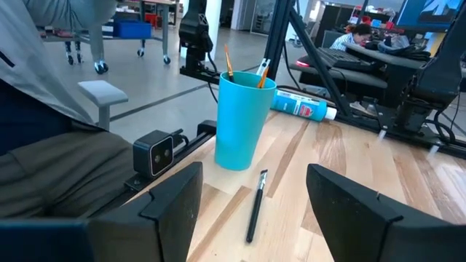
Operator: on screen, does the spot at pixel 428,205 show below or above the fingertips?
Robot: Below
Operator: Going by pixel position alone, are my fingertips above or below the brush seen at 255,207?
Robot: Above
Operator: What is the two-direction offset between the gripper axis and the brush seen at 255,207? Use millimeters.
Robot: Right: 17 mm; down: 128 mm
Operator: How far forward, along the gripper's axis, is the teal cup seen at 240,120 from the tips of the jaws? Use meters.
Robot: Approx. 0.198 m
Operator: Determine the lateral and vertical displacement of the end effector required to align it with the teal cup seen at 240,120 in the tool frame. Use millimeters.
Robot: Left: 1 mm; down: 39 mm
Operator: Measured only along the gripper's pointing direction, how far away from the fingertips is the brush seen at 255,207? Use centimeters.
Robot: Approx. 13.8 cm
